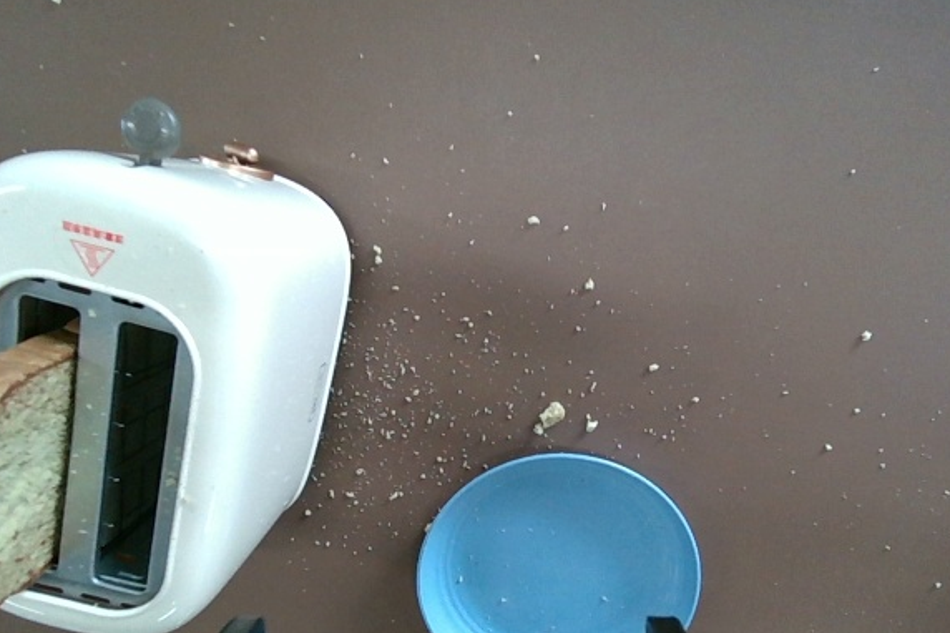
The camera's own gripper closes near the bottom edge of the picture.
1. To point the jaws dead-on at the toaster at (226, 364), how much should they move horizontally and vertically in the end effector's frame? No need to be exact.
Left 4 inches and up 2 inches
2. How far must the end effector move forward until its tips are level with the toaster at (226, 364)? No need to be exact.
Approx. 4 inches
